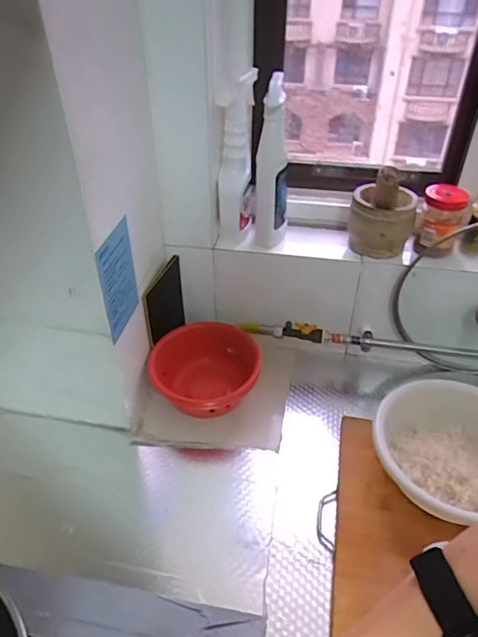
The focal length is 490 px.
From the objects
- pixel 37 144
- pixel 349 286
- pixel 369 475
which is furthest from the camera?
pixel 349 286

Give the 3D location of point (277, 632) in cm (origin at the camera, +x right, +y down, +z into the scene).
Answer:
(4.6, 36.9, 57.8)

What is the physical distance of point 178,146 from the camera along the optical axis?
0.764 m

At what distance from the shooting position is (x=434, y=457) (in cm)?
70.7

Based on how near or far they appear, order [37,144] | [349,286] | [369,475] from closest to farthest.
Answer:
[37,144] < [369,475] < [349,286]

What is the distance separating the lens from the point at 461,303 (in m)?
0.808

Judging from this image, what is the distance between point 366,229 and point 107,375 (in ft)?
1.520

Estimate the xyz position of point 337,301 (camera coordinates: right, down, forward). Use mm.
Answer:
(173, -29, 860)

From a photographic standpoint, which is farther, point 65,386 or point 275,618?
point 65,386

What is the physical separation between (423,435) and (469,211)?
13.90 inches

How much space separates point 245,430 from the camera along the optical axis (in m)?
1.026

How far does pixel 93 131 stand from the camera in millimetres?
760

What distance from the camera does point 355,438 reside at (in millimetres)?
791

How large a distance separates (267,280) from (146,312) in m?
0.218

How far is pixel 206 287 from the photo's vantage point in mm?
895

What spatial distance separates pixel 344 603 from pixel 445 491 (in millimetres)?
206

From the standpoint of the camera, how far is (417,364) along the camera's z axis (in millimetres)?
918

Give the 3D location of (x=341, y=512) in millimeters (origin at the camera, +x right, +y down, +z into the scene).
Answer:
(144, 273, 689)

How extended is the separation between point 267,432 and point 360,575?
43.9 cm

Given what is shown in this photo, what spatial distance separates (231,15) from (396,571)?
2.557ft

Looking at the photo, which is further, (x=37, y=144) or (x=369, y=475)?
(x=369, y=475)

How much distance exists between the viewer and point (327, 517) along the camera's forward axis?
68.6 centimetres

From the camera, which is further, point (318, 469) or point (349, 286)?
point (349, 286)
